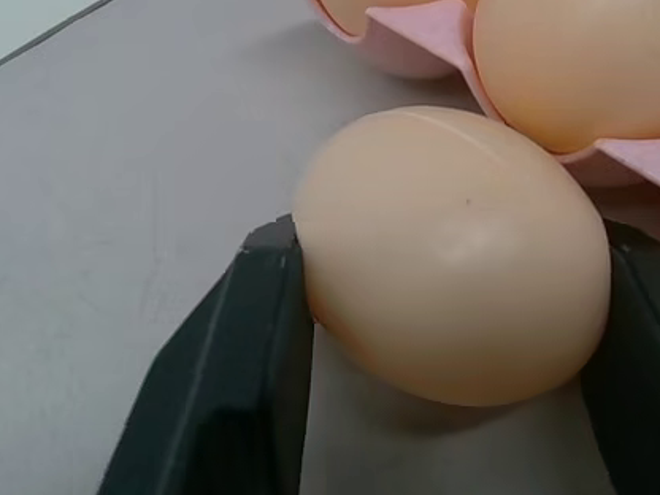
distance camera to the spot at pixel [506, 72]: 81 mm
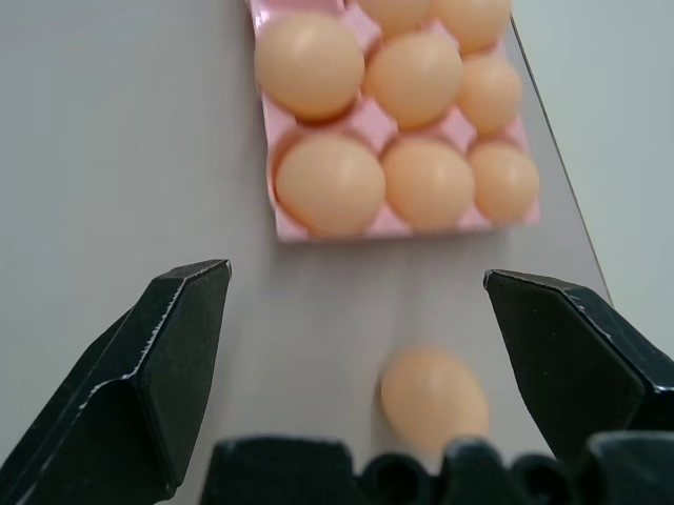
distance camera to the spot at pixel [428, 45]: 181 mm
